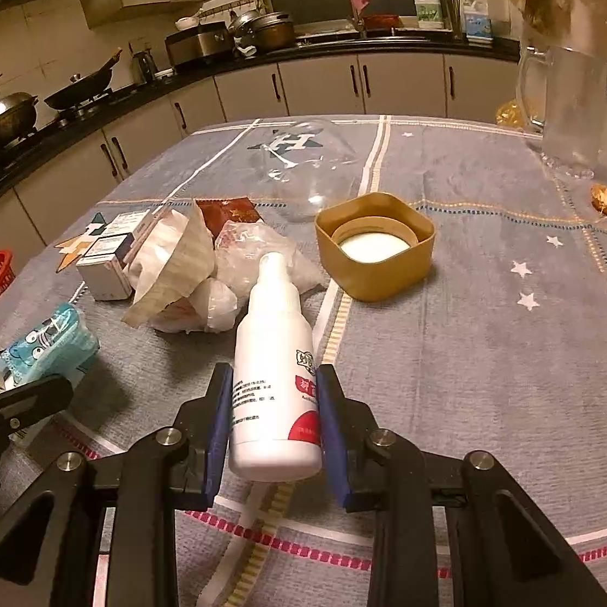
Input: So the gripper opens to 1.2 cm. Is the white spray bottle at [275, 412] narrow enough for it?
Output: No.
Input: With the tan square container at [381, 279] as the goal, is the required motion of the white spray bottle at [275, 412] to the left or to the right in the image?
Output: Right.
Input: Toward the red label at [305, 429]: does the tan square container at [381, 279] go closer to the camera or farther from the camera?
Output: Closer.
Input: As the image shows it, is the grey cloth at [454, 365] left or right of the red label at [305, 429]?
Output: Right.
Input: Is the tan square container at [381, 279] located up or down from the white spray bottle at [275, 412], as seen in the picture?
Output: Up.
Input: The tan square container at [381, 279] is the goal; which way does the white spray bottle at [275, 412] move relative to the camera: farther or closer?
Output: Farther.
